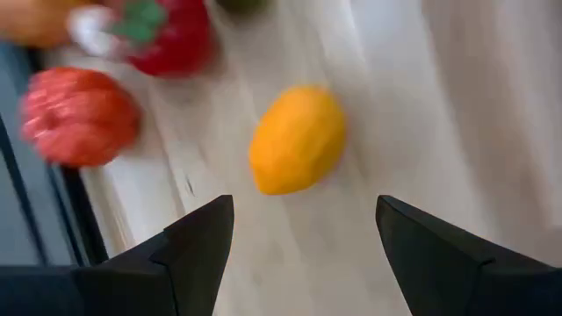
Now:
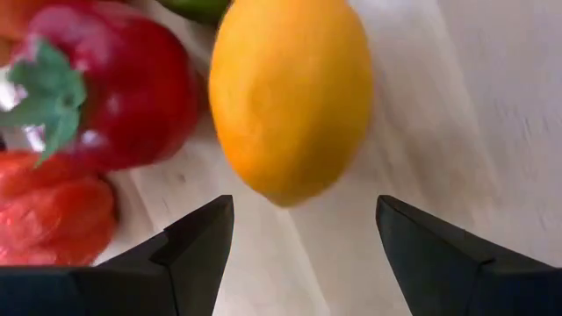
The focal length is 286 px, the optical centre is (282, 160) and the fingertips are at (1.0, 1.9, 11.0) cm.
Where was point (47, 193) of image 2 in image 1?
[102, 93]
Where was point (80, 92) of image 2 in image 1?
[159, 21]
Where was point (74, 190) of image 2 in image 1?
[117, 96]
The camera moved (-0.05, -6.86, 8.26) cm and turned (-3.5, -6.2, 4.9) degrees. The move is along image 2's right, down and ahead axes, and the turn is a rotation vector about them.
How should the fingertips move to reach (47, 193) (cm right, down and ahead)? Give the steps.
Match in image 1: (102, 93)
Lens distortion: small
Corrected for the turn = (102, 93) rotated by (3.5, 6.2, -4.9) degrees = (135, 93)
Shift in y = 93 - 193 = -100 px
Pixels from centre = 93 - 160 = -67 px
Depth = (focal length * move down - pixels from centre * move ahead) / shift = (286 * (-6.86) - (-67) * 8.26) / (-100) = (-1961.96 - (-553.42)) / (-100) = -1408.54 / (-100) = 14.1 cm
Right of the camera ~ -11.8 cm
Down from the camera ~ 1.7 cm
From the fingertips = (right, down, depth) - fingertips = (-11.8, 1.7, 14.1) - (1.0, 1.9, 11.0) = (-12.8, -0.2, 3.1) cm
Would the fingertips close on that exact spot? no
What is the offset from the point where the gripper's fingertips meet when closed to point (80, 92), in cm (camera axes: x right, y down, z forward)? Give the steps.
Match in image 1: (159, 21)
Lens distortion: small
Corrected for the turn = (159, 21) rotated by (3.5, 6.2, -4.9) degrees = (179, 15)
Shift in x = 179 - 80 = 99 px
Pixels from centre = 179 - 282 = -103 px
Depth = (focal length * move right - pixels from centre * move ahead) / shift = (286 * (-0.05) - (-103) * 8.26) / 99 = (-14.3 - (-850.78)) / 99 = 836.48 / 99 = 8.4 cm
Right of the camera = (x - centre x) * depth / focal length = (80 - 282) * 8.4 / 286 = -5.9 cm
Down from the camera = (y - centre y) * depth / focal length = (92 - 160) * 8.4 / 286 = -2.0 cm
From the fingertips = (right, down, depth) - fingertips = (-5.9, -2.0, 8.4) - (1.0, 1.9, 11.0) = (-6.9, -3.9, -2.6) cm
Would the fingertips close on that exact spot? no
